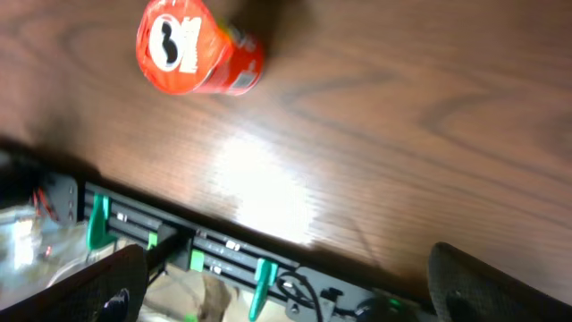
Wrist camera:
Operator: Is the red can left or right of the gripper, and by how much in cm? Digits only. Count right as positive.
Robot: -6.2
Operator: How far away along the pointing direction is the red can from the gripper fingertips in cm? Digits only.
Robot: 15.2
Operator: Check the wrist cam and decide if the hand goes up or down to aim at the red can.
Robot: up
